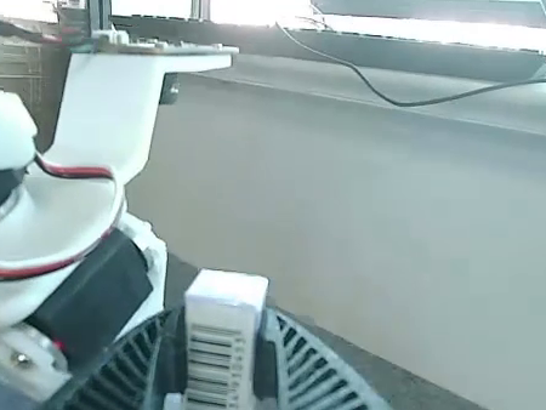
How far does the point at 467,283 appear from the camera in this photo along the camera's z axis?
46.5cm

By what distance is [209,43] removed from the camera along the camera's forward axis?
51.2 centimetres

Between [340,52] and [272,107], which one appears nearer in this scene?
[340,52]

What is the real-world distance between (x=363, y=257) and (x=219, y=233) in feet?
0.631

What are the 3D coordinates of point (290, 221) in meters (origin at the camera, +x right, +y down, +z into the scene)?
(0.018, 0.017, 0.569)

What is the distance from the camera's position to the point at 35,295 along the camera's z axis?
0.120 meters

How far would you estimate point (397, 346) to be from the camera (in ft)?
1.721

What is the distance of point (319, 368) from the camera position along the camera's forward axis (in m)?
0.105

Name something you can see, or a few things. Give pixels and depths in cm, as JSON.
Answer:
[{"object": "small white eraser block", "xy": [215, 370], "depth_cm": 11.8}]

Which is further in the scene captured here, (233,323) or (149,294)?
(149,294)

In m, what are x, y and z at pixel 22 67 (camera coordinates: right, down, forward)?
(-0.291, -0.160, 0.632)

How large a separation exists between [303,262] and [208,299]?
46.0cm

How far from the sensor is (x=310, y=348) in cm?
11.1

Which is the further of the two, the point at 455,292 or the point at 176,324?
the point at 455,292

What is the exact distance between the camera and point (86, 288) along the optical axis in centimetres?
12.7

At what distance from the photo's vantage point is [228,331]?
0.116 m

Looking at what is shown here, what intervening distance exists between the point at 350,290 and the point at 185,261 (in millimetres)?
245

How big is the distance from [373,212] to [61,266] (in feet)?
1.327
